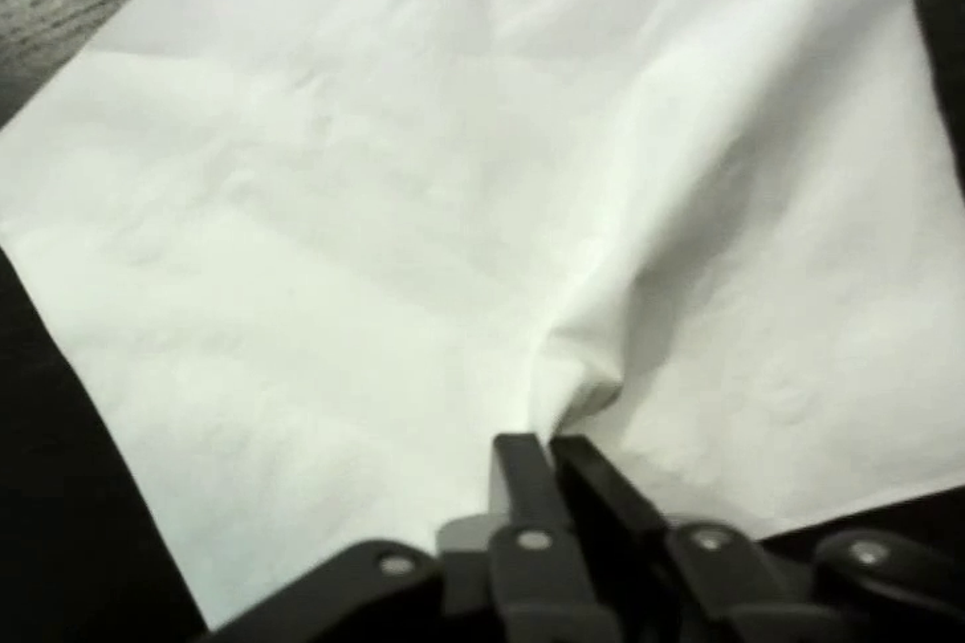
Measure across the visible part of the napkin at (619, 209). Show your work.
Physical size ~ 17.5 cm
Edges: (34, 302), (951, 157)
Apparent size = sqrt((951 - 34)**2 + (302 - 157)**2) = 928 px
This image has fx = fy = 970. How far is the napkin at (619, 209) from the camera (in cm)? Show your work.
Distance = focal length * physical size / apparent size = 970 * 17.5 / 928 = 18.3 cm
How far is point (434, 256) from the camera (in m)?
0.184
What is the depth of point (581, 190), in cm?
17.5
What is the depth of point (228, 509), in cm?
20.2
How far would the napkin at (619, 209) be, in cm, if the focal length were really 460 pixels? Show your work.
Distance = focal length * physical size / apparent size = 460 * 17.5 / 928 = 8.7 cm
